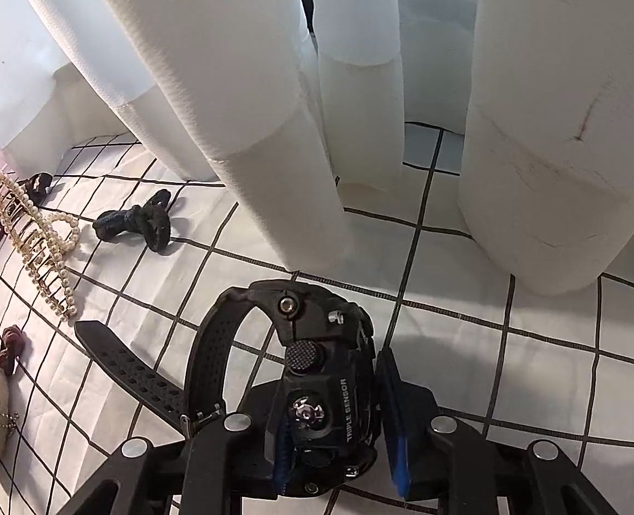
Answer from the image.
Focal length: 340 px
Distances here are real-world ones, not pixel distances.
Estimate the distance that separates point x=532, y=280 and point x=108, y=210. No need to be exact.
26cm
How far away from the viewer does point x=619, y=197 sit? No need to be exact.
7cm
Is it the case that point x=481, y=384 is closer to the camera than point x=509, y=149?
no
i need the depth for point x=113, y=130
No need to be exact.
27cm
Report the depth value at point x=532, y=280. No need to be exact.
12cm
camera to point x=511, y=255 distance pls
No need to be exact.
12cm
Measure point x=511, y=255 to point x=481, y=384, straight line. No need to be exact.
5cm
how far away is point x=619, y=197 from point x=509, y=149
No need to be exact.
4cm
